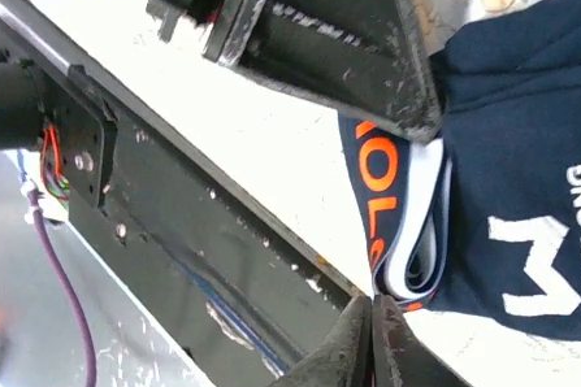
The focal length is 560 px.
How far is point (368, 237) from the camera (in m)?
0.224
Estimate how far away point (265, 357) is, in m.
0.318
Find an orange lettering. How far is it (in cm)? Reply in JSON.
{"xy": [380, 144], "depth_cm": 21.3}
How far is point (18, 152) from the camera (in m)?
0.487
